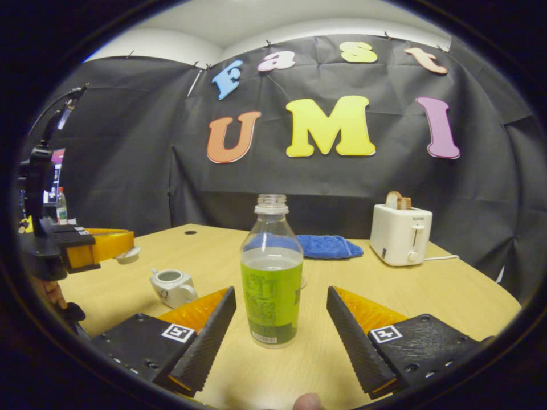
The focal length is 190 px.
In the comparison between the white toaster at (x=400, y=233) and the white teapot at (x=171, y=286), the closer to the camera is the white teapot.
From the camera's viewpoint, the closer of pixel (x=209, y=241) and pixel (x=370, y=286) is pixel (x=370, y=286).
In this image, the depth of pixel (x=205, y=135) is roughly 93.2 cm.
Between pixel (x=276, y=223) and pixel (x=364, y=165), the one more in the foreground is pixel (x=276, y=223).
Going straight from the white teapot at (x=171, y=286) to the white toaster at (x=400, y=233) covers 49.2 cm.
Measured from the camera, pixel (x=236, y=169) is 82.5 cm away.
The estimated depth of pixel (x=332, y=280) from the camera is 35.4 cm.
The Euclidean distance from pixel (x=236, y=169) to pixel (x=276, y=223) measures 71.5 cm.
